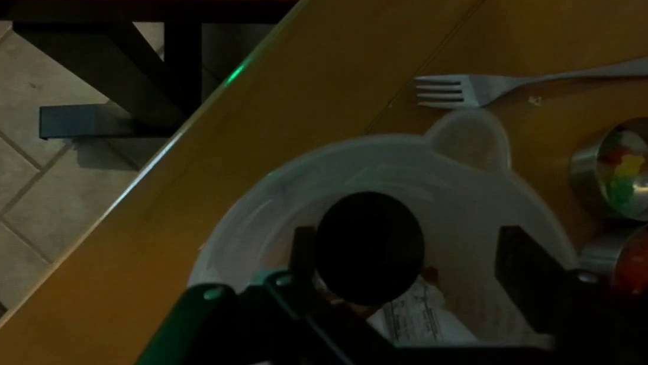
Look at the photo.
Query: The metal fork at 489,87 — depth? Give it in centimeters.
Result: Its depth is about 27.7 cm.
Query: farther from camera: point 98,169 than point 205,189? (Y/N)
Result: Y
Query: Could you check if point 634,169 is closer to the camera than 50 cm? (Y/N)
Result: Y
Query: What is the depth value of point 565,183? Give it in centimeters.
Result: Depth: 28.1 cm.
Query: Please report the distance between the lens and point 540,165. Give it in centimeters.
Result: It's about 28.0 cm away.
